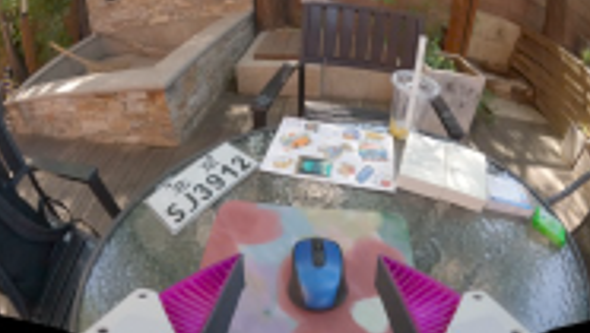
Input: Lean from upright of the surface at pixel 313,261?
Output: 76 degrees
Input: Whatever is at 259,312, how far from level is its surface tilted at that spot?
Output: 1 degree
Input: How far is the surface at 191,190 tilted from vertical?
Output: 89 degrees
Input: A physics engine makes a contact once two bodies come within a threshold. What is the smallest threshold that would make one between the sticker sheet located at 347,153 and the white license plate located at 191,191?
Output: 0.4 in
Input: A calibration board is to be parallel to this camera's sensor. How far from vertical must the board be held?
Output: 43 degrees
